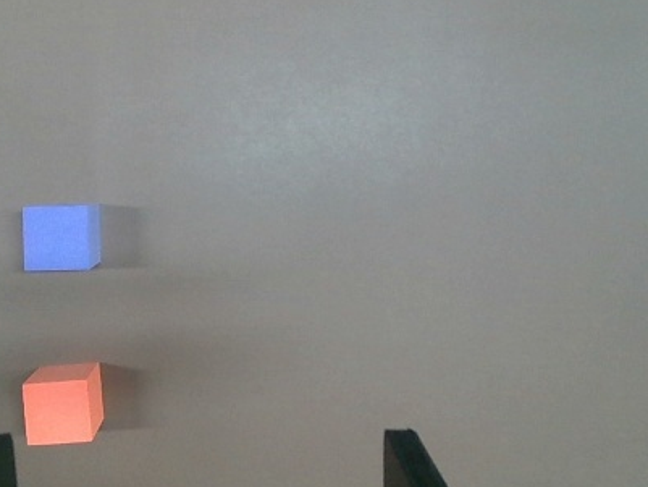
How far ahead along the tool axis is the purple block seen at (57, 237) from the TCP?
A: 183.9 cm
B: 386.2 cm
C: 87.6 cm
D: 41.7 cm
D
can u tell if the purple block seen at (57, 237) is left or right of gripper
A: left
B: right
A
